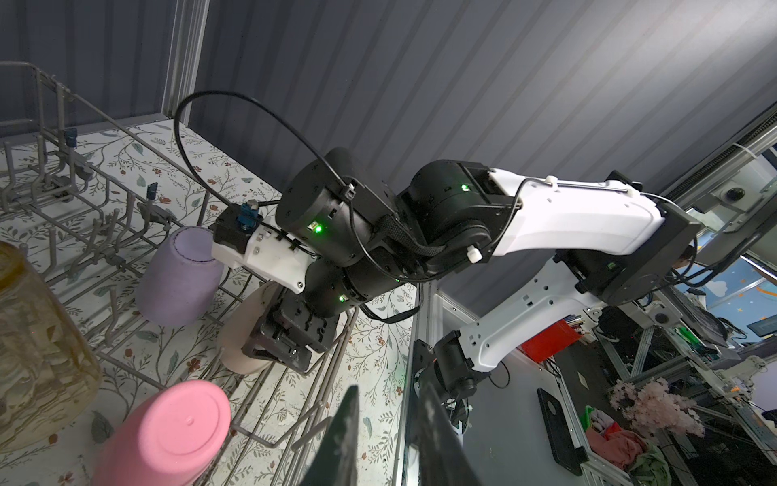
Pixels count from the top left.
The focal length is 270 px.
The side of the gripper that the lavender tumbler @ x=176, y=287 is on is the left.
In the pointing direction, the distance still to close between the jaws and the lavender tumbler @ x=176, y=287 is 181 millimetres.
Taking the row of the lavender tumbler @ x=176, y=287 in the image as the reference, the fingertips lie below it.
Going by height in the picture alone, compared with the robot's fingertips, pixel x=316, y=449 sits lower.
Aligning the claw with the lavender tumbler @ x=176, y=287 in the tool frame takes 230 millimetres left and 86 millimetres down.
